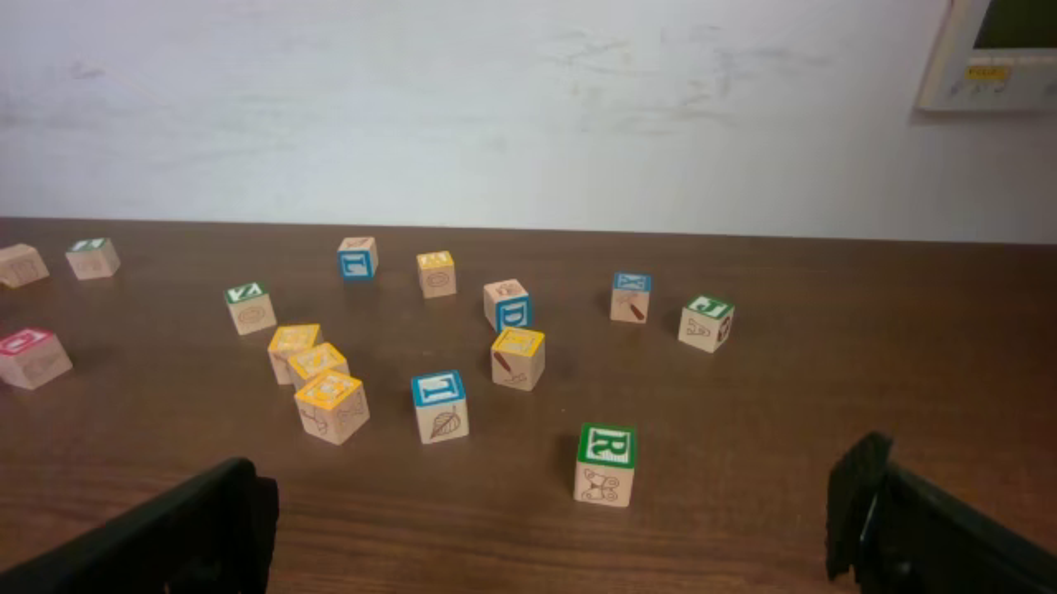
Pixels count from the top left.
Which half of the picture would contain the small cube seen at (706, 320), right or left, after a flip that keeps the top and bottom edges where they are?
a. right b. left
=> b
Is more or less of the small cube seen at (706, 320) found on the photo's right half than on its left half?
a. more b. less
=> a
